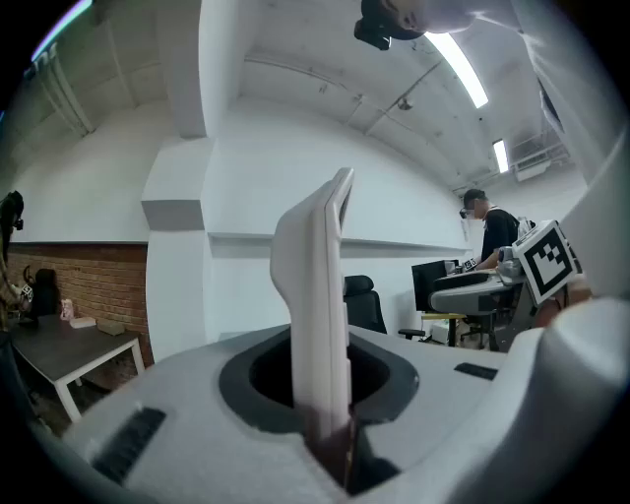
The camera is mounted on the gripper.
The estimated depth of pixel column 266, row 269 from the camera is 113 cm.
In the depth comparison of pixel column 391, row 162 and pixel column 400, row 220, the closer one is pixel column 400, row 220.
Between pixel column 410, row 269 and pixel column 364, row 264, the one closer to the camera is pixel column 364, row 264.
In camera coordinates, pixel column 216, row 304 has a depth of 93 cm.
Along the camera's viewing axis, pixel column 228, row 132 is 104 cm out.
